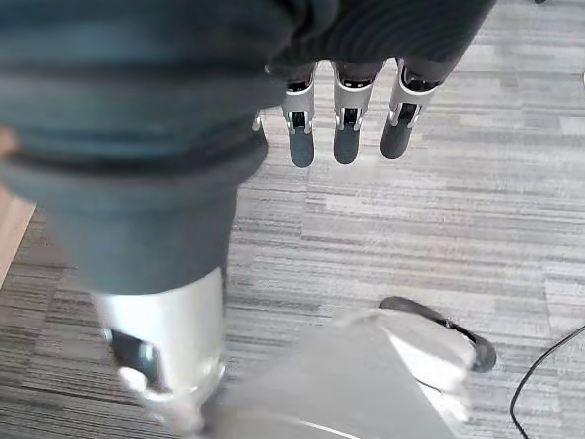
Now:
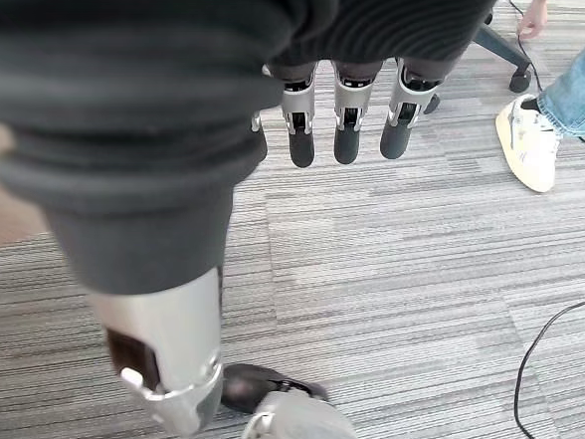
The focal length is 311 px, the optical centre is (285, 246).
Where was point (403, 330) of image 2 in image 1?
[419, 272]
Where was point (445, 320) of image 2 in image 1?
[467, 274]
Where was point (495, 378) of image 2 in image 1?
[506, 339]
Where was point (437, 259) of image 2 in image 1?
[477, 214]
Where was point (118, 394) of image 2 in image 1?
hidden
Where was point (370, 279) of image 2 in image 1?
[399, 219]
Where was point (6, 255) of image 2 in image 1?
hidden
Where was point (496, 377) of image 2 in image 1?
[507, 339]
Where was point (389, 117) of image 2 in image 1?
on the gripper
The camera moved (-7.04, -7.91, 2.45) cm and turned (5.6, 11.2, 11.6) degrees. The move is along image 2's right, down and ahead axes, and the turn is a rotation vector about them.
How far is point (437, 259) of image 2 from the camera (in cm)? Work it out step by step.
Match in image 1: (477, 214)
Lens distortion: small
Corrected for the turn = (477, 214) rotated by (-5.6, -11.2, -11.6) degrees = (394, 217)
Parallax in x = 394 - 437 = -43 px
Pixels from centre = 394 - 285 = 109 px
Depth = (focal length · move right - pixels from centre · move ahead) / parallax = (311 · (-7.04) - 109 · 2.45) / (-43) = (-2189.44 - 267.05) / (-43) = -2456.49 / (-43) = 57.1 cm
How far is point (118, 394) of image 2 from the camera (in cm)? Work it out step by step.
Match in image 1: hidden, so can't triangulate
Depth by eye ≈ 47.4 cm
